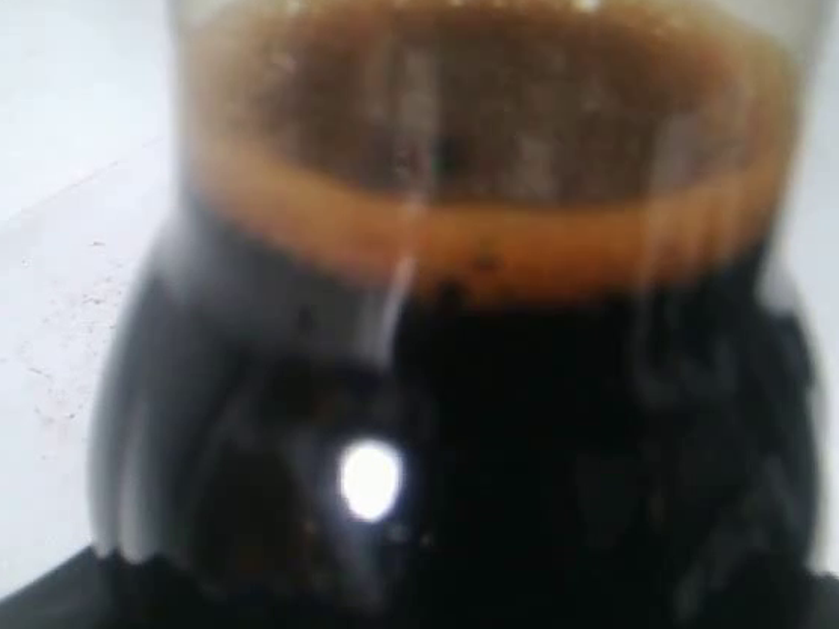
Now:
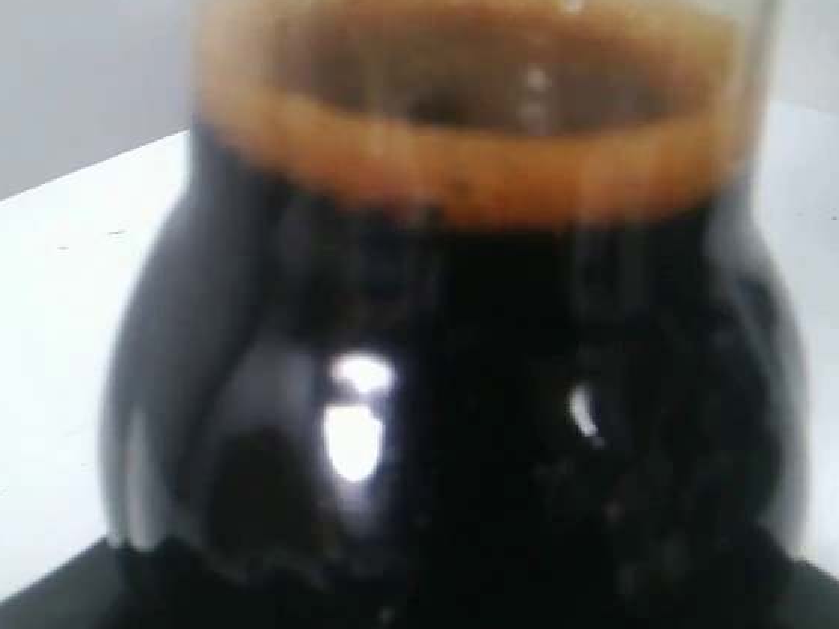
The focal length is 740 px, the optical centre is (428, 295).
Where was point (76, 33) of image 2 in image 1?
out of view
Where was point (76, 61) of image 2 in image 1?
out of view
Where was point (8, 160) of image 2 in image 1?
out of view
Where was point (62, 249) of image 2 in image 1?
out of view
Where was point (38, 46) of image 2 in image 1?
out of view
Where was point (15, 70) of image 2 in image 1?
out of view
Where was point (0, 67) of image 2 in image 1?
out of view
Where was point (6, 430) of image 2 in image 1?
out of view
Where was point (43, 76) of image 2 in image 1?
out of view
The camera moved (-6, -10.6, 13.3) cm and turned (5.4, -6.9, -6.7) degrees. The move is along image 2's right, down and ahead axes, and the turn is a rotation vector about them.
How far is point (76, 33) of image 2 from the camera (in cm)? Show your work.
Match in image 1: out of view, so can't triangulate
Depth by eye ≈ 41.6 cm
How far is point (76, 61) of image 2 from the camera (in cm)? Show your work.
Match in image 1: out of view, so can't triangulate
Depth by eye ≈ 42.1 cm
